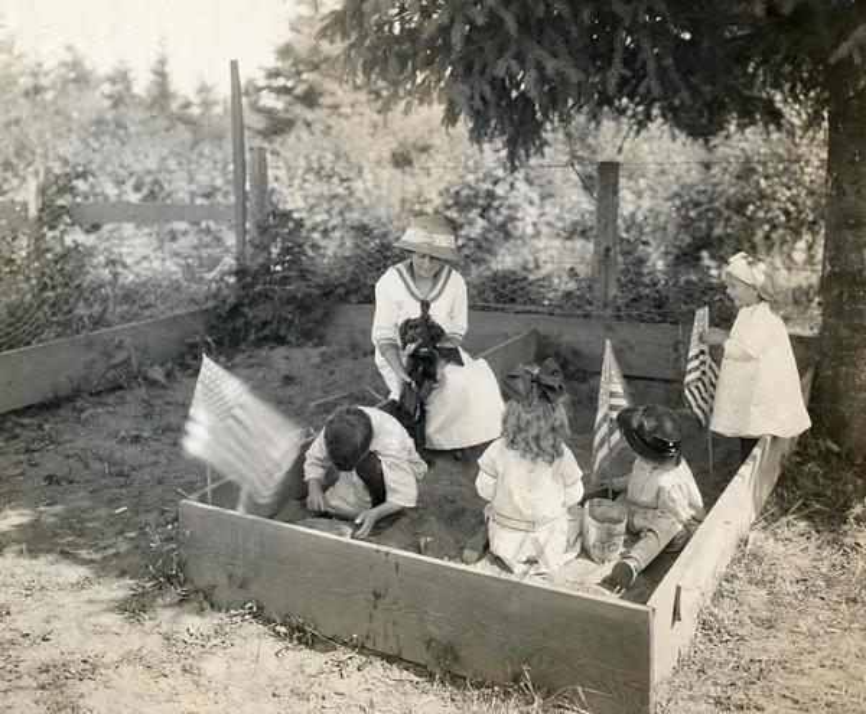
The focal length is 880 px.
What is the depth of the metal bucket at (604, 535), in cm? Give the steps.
Opposite edges: (602, 497), (602, 565)
Real size ≈ 31.3 cm
Apparent size = 565 - 497 = 68 px
Depth = focal length · real size / apparent size = 880 · 31.3 / 68 = 405.1 cm
